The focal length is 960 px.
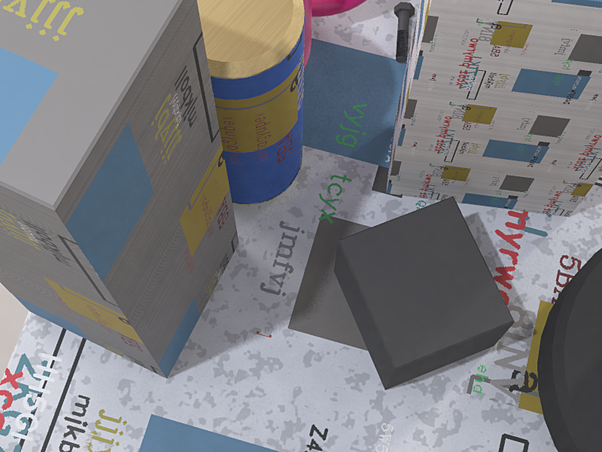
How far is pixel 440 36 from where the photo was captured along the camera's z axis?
329mm

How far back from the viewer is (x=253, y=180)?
43.3cm

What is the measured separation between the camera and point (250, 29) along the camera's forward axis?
1.130 ft

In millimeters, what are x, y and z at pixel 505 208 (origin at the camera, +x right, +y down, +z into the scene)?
(99, -9, 464)

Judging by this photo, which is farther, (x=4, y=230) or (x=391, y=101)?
(x=391, y=101)

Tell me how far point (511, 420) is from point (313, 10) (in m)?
0.21

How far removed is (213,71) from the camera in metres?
0.34

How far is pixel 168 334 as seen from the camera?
1.315 ft

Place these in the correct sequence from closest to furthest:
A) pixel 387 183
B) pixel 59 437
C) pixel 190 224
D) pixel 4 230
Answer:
pixel 4 230 < pixel 190 224 < pixel 59 437 < pixel 387 183

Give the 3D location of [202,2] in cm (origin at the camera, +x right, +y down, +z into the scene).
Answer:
(-3.6, -8.1, 34.8)

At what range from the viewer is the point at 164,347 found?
15.91 inches

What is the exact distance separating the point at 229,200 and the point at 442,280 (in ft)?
0.31

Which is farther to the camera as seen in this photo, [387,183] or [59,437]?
[387,183]

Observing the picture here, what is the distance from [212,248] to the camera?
41.0 cm

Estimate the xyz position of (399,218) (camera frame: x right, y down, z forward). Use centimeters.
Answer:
(4.3, -0.3, 41.3)

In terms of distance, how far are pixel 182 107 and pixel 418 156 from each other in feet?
0.52

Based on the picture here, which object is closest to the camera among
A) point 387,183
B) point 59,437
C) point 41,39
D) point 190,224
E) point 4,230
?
point 41,39

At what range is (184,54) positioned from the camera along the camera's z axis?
273 millimetres

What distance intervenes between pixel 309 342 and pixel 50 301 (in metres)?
0.12

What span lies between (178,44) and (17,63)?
44 millimetres

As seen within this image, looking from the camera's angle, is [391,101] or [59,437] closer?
[59,437]

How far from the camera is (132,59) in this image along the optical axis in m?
0.25

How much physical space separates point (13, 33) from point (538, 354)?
0.29 m
